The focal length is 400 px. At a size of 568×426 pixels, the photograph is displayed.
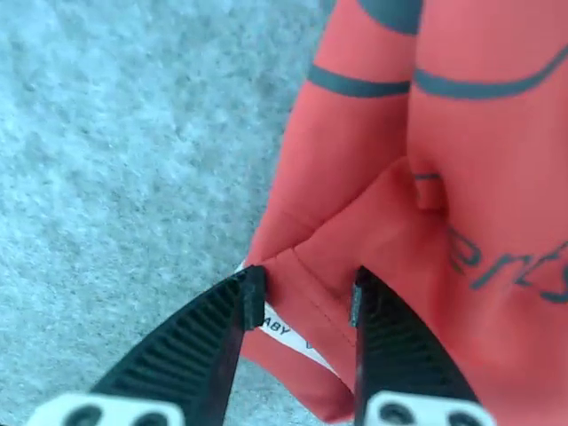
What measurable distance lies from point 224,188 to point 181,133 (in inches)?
0.88

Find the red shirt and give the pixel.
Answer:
(462, 177)

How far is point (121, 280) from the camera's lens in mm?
162

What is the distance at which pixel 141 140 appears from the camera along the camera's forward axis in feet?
0.418

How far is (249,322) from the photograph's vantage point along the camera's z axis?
0.121 metres

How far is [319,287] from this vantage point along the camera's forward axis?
0.137 metres

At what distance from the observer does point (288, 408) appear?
0.194 metres

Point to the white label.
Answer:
(280, 327)

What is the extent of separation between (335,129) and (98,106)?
0.072m

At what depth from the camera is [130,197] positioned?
140mm

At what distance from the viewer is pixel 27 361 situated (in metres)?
0.199

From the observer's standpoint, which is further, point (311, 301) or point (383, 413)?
point (311, 301)

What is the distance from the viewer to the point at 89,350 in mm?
188

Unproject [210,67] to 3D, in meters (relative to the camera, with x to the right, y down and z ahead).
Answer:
(-0.019, -0.040, 0.112)

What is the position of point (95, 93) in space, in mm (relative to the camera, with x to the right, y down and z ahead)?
(-56, -35, 121)

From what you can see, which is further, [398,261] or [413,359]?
[398,261]

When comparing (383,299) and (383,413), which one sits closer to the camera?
(383,413)

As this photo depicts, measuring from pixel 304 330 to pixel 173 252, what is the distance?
0.056 metres

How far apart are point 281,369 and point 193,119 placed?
0.102 metres
